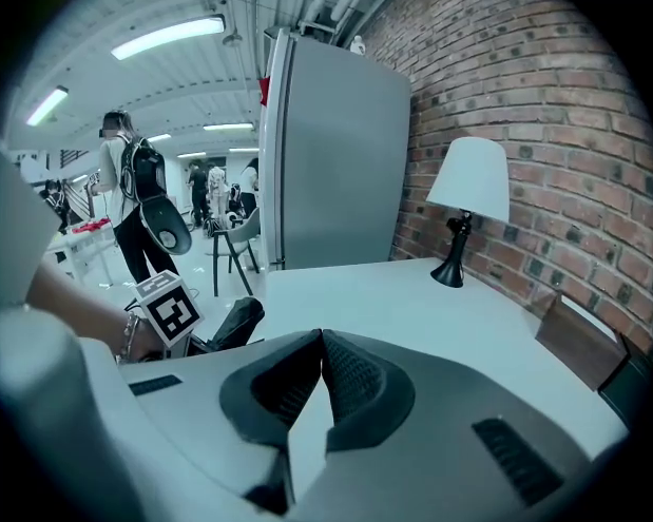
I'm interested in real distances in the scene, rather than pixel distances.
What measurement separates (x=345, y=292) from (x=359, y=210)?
0.36m

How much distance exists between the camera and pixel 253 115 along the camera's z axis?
2.69 meters

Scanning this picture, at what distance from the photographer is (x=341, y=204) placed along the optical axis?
53.7cm

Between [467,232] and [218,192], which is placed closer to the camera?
[467,232]

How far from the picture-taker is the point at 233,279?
1.54 m

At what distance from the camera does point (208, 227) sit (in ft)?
8.60

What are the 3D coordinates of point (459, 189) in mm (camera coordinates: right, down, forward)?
(278, -147, 257)

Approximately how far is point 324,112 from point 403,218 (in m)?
0.55

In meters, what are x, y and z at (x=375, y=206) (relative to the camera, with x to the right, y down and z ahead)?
(0.189, -0.212, 0.583)

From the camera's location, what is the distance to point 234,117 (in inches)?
104.46

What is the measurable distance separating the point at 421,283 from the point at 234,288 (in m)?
1.57

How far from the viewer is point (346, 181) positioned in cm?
50.8

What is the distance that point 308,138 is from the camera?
0.41 meters

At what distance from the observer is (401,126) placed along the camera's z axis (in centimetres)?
46.8

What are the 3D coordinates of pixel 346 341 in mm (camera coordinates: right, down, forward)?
(13, 51, 96)

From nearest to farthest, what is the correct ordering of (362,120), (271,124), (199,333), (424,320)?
(424,320) → (271,124) → (362,120) → (199,333)

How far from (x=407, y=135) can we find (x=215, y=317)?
1643mm

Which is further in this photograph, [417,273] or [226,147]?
[226,147]

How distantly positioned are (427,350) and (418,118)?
2.723 feet

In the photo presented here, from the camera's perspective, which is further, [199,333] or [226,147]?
[226,147]

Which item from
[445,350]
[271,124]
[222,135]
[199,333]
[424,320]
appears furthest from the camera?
[222,135]

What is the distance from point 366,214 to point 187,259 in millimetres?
2494

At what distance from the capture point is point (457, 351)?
190mm
